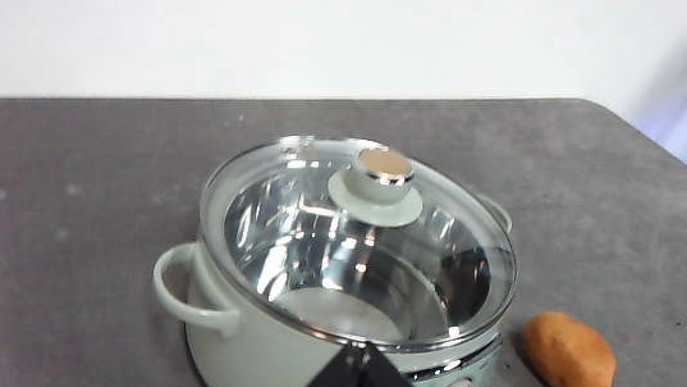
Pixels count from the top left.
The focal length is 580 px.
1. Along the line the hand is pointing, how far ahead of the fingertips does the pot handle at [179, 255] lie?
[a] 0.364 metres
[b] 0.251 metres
[b] 0.251 metres
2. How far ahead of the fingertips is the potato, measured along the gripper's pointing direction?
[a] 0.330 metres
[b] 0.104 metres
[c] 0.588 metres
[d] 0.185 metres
[a] 0.330 metres
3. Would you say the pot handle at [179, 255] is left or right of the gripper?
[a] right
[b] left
[b] left
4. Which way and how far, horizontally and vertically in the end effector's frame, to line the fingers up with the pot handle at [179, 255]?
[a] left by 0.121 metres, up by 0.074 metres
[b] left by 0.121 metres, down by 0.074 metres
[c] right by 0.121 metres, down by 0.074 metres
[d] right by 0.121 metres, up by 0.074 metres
[b] left by 0.121 metres, down by 0.074 metres
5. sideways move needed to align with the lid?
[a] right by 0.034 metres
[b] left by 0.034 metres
[a] right by 0.034 metres
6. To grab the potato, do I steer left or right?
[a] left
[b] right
[b] right
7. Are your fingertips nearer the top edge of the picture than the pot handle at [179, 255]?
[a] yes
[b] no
[b] no
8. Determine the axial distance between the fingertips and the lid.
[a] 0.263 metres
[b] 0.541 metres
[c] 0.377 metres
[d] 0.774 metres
[c] 0.377 metres
